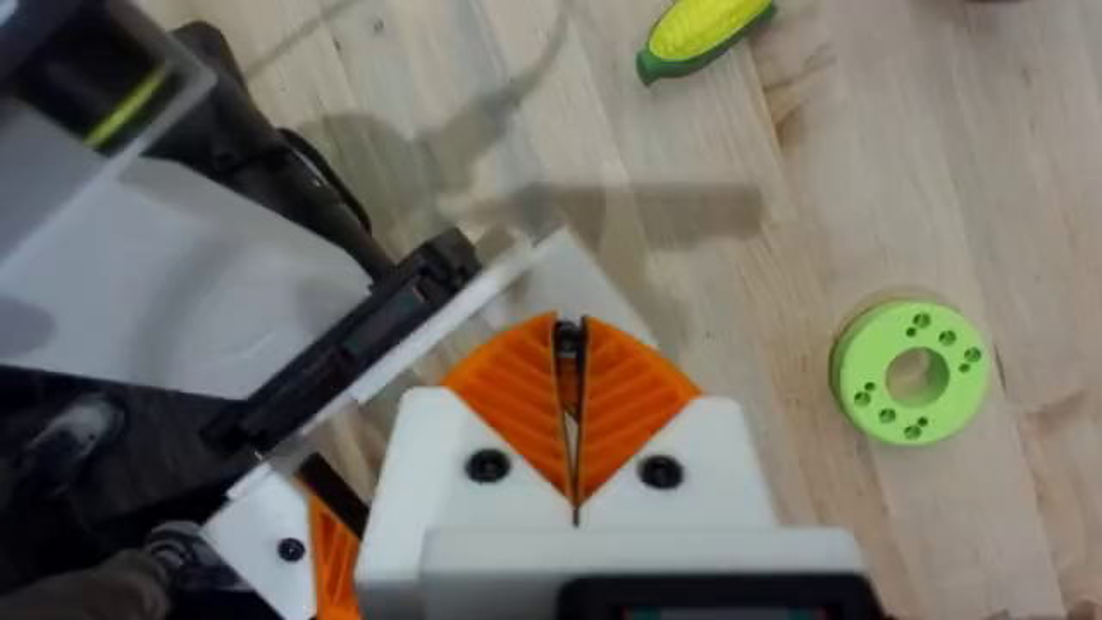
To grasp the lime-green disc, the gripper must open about 9.0 cm.
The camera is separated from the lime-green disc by 39.1 cm.
